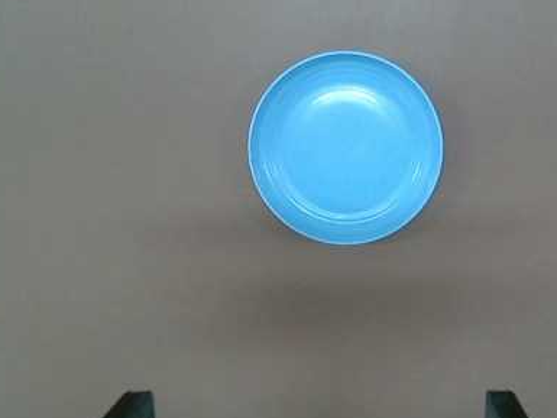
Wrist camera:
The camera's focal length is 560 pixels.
What would you say the width of the blue plate is? Tell me briefly.
=> Looks like 0.199 m.
I want to know how far the blue plate is from the camera. Tell me briefly.
=> The blue plate sits about 0.588 m away.
